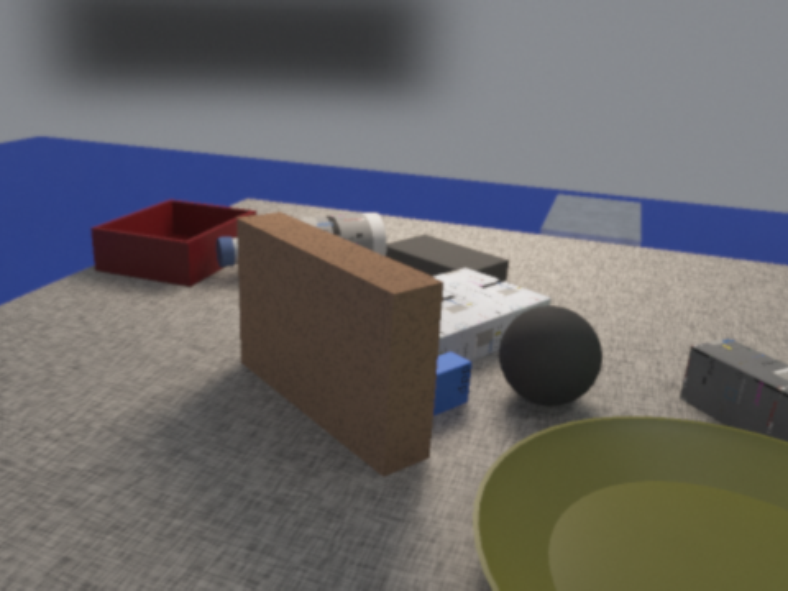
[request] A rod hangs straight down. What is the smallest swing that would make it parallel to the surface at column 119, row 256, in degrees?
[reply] 0 degrees
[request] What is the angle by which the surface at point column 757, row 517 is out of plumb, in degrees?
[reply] 90 degrees
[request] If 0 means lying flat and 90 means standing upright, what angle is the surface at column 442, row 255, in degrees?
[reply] 1 degree
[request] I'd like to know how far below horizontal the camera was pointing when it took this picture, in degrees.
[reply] 21 degrees
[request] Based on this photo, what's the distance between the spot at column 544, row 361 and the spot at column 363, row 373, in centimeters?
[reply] 13.0 centimetres
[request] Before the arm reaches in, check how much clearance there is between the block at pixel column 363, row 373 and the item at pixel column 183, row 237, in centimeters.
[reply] 17.3 centimetres
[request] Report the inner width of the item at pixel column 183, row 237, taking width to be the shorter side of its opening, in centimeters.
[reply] 10.4 centimetres
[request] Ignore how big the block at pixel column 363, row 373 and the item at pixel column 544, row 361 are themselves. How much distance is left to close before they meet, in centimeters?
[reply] 8.3 centimetres
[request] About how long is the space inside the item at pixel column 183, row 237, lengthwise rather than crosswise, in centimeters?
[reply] 13.1 centimetres
